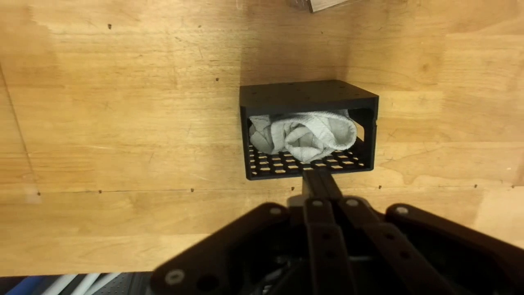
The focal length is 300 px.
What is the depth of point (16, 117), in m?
0.399
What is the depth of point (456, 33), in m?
0.403
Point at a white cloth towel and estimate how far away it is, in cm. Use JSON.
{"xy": [310, 133], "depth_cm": 31.6}
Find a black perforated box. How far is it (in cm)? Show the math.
Location: (330, 94)
Edge pixels: (242, 133), (375, 123)
Size in the image = √((375 − 242)² + (133 − 123)²) = 133 px
True size ≈ 12.9 cm
Depth = focal length × true size ÷ size in the image = 300 × 12.9 ÷ 133 = 29.1 cm
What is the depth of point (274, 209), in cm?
12.0
